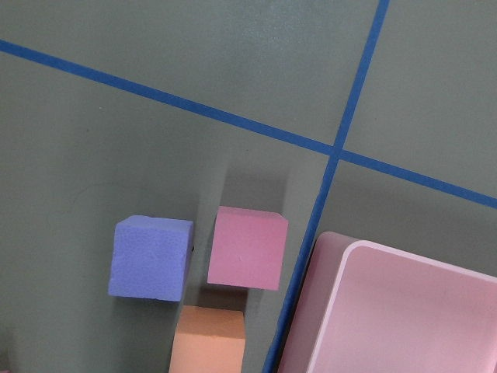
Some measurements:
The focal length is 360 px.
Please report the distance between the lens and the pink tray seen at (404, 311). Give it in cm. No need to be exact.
Roughly 36 cm
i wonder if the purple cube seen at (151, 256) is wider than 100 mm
No
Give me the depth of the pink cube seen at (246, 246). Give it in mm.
Roughly 296 mm
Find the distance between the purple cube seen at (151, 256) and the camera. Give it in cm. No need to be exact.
Roughly 29 cm
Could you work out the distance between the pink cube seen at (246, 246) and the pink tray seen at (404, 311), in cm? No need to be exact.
Roughly 19 cm
